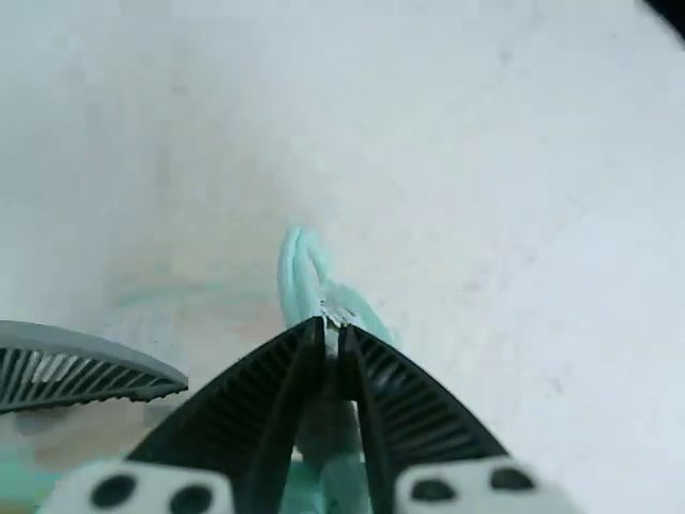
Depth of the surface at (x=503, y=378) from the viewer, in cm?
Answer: Around 32.2 centimeters.
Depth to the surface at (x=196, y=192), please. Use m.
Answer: Around 0.296 meters.
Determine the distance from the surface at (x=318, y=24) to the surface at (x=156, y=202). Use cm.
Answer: Around 15.3 centimeters.
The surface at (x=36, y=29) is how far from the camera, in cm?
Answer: Around 28.5 centimeters.
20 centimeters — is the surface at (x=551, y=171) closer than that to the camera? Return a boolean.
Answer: False
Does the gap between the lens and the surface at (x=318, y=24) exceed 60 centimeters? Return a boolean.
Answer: False
